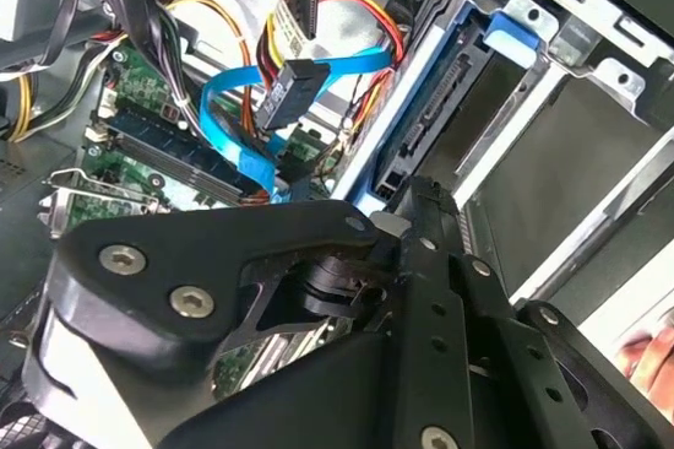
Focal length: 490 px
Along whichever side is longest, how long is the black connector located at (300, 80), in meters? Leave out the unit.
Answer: 0.024
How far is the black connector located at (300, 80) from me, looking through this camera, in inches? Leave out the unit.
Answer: 5.3
